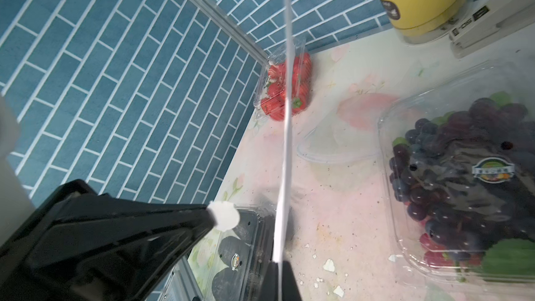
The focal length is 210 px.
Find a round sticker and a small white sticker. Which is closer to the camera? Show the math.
Round sticker: pixel (493, 168), depth: about 18.2 cm
Small white sticker: pixel (329, 266), depth: about 34.0 cm
Depths: 18.2 < 34.0
Answer: round sticker
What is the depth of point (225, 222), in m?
0.120
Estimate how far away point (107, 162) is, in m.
0.585
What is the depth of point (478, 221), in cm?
18.2
